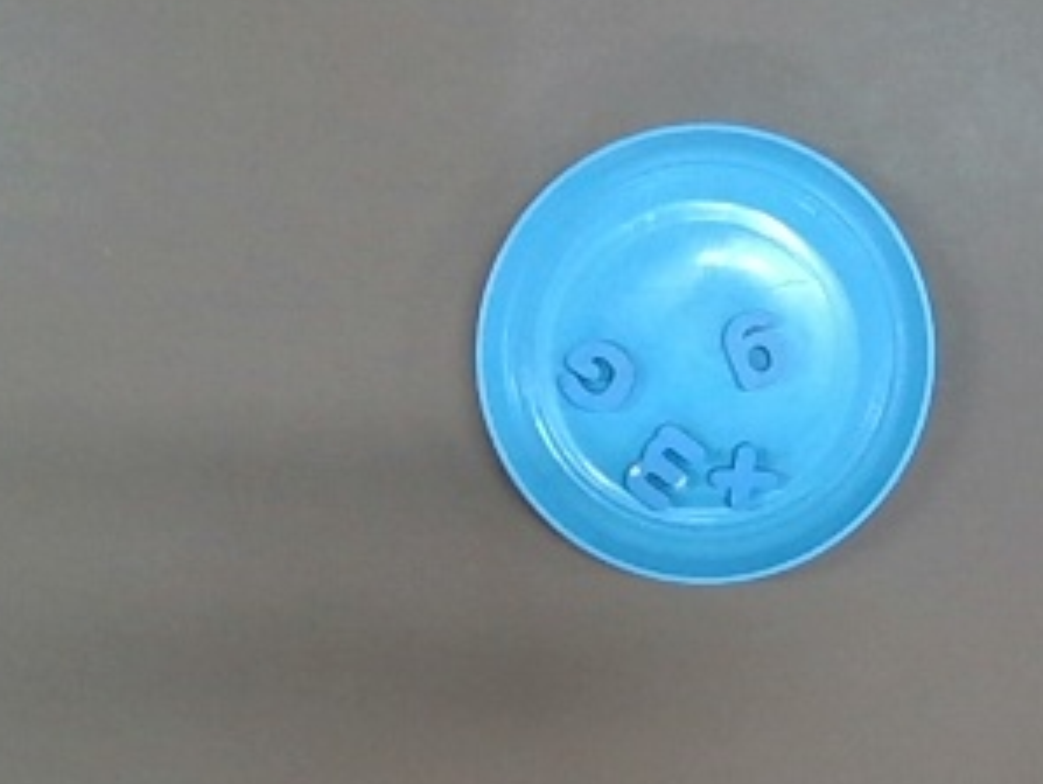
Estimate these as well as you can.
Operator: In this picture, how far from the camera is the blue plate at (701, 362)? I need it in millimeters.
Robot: The camera is 603 mm from the blue plate at (701, 362).
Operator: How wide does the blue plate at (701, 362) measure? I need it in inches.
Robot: 7.7 in
